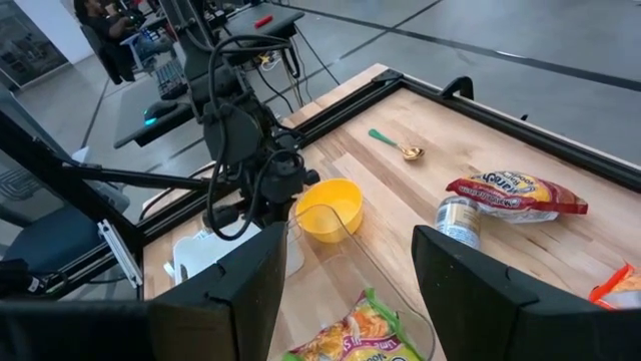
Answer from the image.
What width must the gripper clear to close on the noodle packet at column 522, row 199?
6.6 cm
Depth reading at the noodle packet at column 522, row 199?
39.7 cm
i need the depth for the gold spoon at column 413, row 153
61.7 cm
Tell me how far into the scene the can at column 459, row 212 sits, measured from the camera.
43.9 cm
